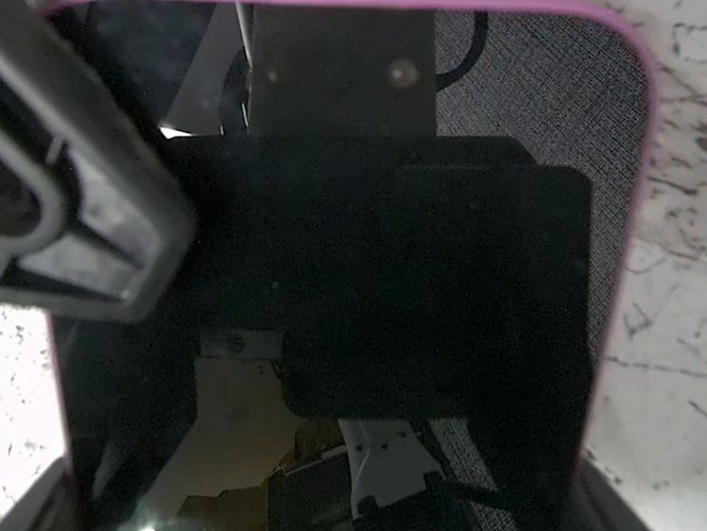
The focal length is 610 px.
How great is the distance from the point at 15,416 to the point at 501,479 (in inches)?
5.63

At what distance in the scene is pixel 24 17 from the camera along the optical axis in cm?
5.6

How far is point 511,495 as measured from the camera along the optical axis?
0.087 metres

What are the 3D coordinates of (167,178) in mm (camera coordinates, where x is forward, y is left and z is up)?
(66, 21, 9)

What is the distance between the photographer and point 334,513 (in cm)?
9.0

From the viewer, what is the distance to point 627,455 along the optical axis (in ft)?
0.427

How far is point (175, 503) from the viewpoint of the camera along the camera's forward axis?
9.0cm

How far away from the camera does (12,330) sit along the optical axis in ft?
0.549

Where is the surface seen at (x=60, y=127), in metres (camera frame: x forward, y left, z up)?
(0.058, 0.029, 0.013)

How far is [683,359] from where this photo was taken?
0.403ft

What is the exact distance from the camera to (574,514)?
86 millimetres

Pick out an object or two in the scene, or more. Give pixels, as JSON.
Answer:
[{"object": "pink-edged phone", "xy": [354, 284]}]
